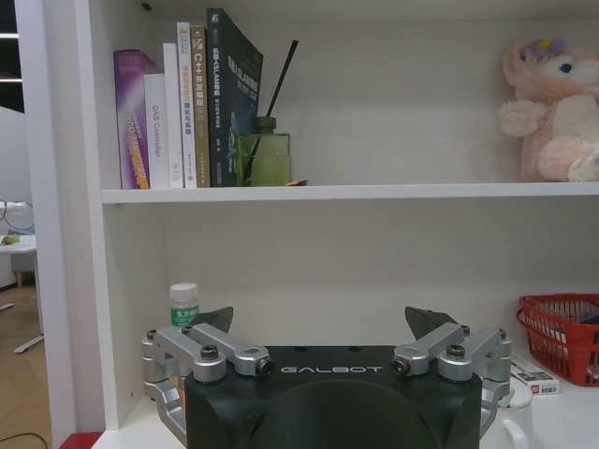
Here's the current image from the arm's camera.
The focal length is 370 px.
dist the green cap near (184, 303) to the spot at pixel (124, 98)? 30.9 centimetres
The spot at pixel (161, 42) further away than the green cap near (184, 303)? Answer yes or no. yes
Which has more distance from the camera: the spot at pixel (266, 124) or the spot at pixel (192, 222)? the spot at pixel (192, 222)
